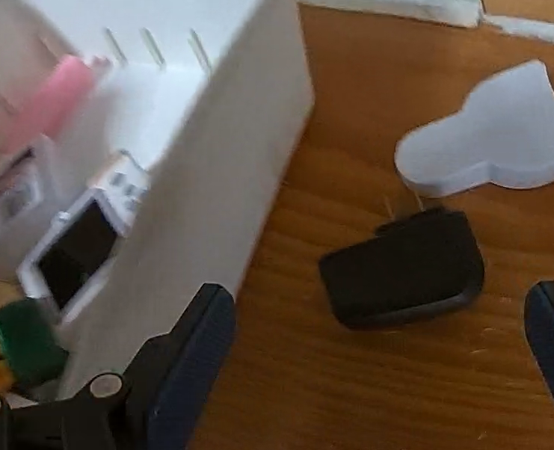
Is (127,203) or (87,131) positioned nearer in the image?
(127,203)

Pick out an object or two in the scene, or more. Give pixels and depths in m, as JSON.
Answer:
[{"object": "black charger", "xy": [401, 278], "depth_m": 0.160}, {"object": "bin", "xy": [196, 117], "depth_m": 0.137}]

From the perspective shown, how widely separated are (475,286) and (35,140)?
23.9 cm

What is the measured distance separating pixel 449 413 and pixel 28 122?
0.959ft

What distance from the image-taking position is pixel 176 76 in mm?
272

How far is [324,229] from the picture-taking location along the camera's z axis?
0.20 metres

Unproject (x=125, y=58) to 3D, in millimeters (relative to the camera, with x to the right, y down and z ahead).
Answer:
(-108, -108, 290)

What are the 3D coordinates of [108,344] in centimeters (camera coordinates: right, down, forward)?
(-5.0, 3.5, 12.6)

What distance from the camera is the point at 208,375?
0.323ft

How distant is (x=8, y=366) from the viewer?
0.17 meters

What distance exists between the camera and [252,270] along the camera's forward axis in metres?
0.20

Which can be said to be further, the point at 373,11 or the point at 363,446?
the point at 373,11

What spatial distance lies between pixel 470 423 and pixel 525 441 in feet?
0.07

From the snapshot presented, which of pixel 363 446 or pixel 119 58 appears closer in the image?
pixel 363 446

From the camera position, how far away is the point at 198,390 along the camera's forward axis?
0.09 m

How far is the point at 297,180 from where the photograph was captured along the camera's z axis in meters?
0.22

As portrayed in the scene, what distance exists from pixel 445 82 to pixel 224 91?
12.8 cm

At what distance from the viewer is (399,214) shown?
0.638 feet
